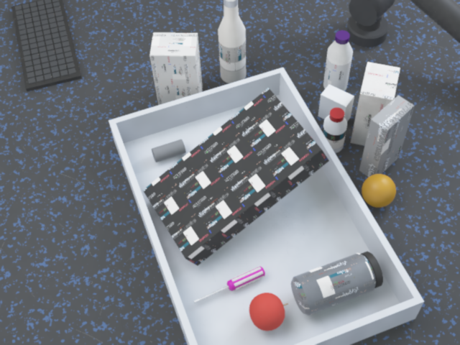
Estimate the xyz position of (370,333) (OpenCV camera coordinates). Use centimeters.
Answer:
(24.7, 28.3, 115.9)

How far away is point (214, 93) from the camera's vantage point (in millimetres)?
1421

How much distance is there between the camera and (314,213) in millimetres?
1322

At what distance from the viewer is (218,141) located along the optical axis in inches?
50.40

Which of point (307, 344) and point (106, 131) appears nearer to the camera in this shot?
point (307, 344)

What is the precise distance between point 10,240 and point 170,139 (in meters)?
0.39

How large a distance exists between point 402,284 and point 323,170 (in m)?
0.31

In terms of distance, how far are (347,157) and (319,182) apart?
94 mm

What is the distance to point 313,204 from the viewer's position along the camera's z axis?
4.379 ft

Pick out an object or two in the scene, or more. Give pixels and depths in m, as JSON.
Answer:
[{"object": "keyboard", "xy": [44, 44], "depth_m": 1.609}, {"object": "cylinder", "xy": [168, 150], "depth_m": 1.388}]

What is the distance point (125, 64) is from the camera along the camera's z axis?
158.1 cm

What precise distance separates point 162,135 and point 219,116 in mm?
134

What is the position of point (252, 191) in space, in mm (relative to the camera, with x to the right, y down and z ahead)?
(42, 35, 1211)

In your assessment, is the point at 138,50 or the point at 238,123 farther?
the point at 138,50

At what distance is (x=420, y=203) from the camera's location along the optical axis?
133.2 centimetres

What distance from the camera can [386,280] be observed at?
1.23 metres

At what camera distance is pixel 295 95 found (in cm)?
140.9

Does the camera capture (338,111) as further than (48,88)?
No
